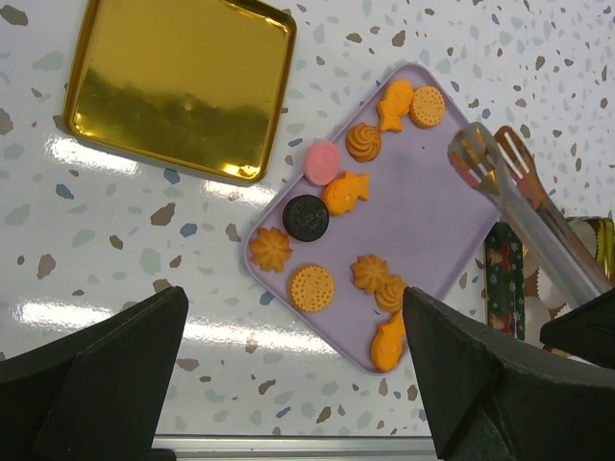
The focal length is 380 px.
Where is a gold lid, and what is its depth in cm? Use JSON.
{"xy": [178, 86], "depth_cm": 33.8}
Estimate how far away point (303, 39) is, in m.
0.386
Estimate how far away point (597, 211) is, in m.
0.552
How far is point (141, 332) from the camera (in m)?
0.109
